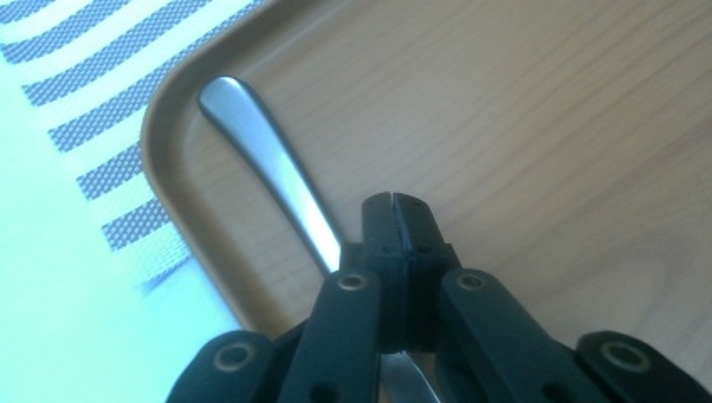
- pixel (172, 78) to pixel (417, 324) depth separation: 1.6 inches
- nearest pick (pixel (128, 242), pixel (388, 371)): pixel (388, 371)
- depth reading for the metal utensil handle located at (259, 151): 4.7 inches
